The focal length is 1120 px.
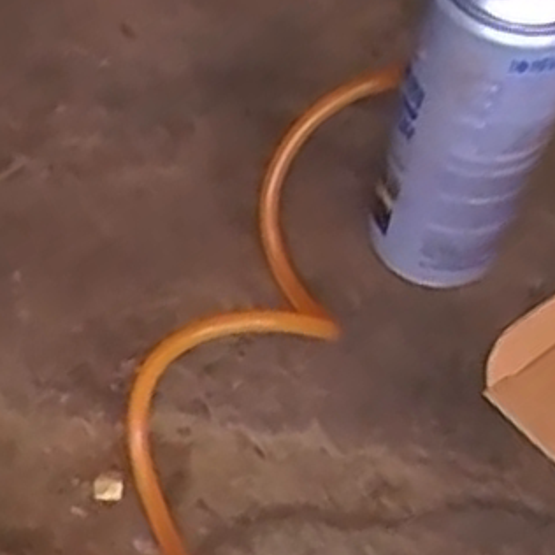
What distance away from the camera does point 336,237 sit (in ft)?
1.797

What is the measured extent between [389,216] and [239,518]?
14.9 cm

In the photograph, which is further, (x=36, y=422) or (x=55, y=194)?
(x=55, y=194)

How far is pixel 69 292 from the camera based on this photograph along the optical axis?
51.0cm

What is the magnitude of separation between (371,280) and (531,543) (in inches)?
5.79

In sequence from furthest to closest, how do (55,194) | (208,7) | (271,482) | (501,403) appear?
(208,7)
(55,194)
(271,482)
(501,403)

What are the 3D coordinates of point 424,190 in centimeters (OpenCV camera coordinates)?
(6.1, -3.6, 47.6)

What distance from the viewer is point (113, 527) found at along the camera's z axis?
459mm

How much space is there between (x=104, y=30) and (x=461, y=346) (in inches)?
9.74

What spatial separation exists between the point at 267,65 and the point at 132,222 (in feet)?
0.382

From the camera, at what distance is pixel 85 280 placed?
0.513 metres

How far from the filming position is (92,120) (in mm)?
559

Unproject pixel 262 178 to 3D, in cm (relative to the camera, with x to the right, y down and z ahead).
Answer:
(-0.7, -4.7, 53.6)

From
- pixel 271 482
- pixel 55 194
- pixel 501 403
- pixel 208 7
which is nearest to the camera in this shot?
pixel 501 403

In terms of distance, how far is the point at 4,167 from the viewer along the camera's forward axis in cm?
54.7

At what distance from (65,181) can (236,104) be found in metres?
0.094

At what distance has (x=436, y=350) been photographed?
51.3 centimetres

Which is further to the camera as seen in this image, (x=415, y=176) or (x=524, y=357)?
(x=415, y=176)

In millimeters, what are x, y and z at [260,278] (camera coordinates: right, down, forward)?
(-8, 1, 514)

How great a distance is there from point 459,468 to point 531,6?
0.188 m

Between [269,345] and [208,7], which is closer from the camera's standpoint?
[269,345]

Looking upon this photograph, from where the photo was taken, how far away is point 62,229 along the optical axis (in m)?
0.531

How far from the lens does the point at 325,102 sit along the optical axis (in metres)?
0.530
